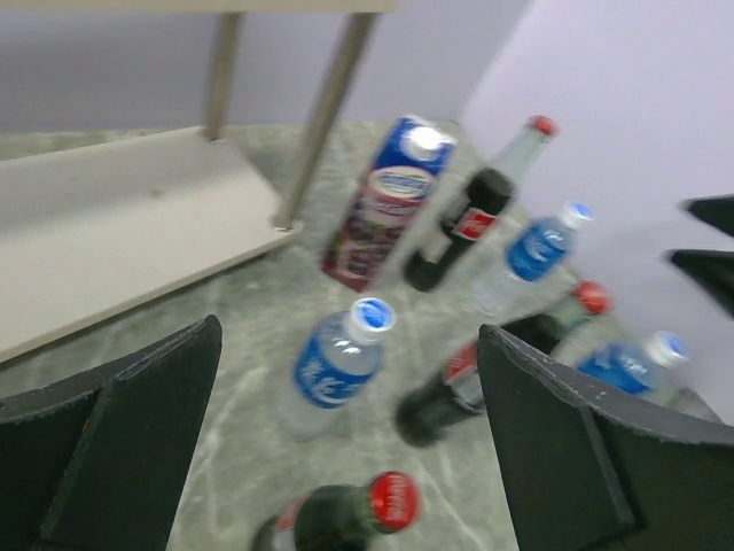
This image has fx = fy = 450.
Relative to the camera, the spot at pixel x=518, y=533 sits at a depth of 0.108 m.
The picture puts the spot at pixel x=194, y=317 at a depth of 0.499 m.
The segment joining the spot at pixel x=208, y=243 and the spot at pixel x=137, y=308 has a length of 0.103 m.
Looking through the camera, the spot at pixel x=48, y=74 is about 0.516 m away.
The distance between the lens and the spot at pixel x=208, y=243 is 0.483 m.
